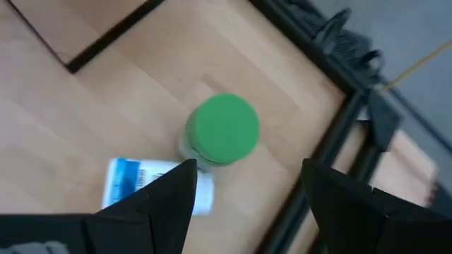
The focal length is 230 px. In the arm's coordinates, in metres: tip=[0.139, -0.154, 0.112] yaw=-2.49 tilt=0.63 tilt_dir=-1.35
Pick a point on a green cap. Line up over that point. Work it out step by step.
Green cap: pixel (223, 122)
Going straight down, the gripper lands at: (227, 169)
Offset right in the picture ≈ -0.003 m
Offset up in the picture ≈ 0.029 m
Picture right, in the arm's axes = (cos(yaw), sin(yaw)) = (cos(-2.49), sin(-2.49)) = (-0.795, -0.606)
Picture up, in the arm's axes = (-sin(yaw), cos(yaw)) = (0.606, -0.795)
Move = offset right × picture right + offset up × picture up = -0.003 × (-0.795, -0.606) + 0.029 × (0.606, -0.795) = (0.020, -0.021) m
Target = tip + move = (0.139, -0.154) + (0.020, -0.021) = (0.159, -0.175) m
Distance to move = √(0.020² + (-0.021)²) = 0.029 m
Lined up before the move (within 0.02 m)? 0.029 ≥ 0.02, so no
